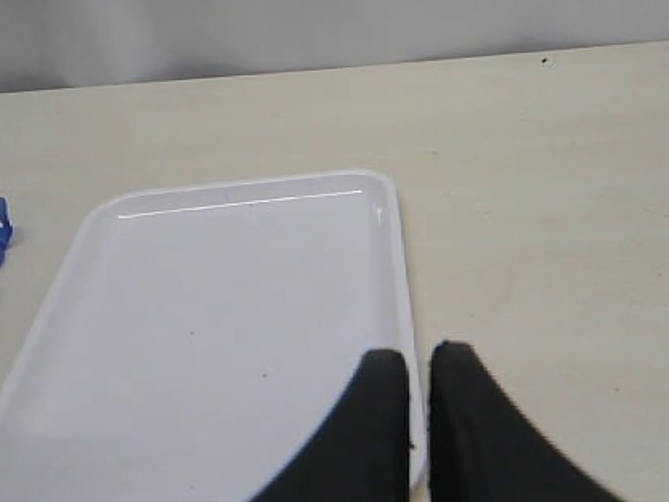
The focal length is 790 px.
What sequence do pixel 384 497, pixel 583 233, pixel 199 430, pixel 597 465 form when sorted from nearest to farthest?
1. pixel 384 497
2. pixel 597 465
3. pixel 199 430
4. pixel 583 233

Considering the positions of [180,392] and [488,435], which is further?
[180,392]

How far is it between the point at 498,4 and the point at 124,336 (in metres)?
0.401

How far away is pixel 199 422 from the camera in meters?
0.374

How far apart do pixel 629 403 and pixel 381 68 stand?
403 millimetres

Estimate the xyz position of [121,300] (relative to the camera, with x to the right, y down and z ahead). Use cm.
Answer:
(-11.9, 2.8, 45.6)

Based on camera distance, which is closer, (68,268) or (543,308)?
(543,308)

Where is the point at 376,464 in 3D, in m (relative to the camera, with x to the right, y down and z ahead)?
(0.004, 0.022, 0.081)

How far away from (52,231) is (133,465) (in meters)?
0.219

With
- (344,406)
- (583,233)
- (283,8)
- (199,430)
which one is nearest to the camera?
(344,406)

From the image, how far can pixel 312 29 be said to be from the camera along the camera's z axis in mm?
663

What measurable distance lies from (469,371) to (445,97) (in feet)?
1.730

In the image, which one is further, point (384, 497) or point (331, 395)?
point (331, 395)

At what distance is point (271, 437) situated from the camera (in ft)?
1.184

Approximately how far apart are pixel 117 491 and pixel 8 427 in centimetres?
7.1

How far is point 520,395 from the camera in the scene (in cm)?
35.9

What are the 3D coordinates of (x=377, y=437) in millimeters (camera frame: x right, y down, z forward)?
(5, 20, 87)

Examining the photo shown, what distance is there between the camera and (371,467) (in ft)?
0.265

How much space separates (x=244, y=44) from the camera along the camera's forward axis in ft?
2.225

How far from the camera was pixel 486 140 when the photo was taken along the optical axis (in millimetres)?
547

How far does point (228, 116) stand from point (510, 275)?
0.297m

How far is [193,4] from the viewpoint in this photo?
25.97 inches

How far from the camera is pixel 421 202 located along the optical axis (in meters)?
0.495
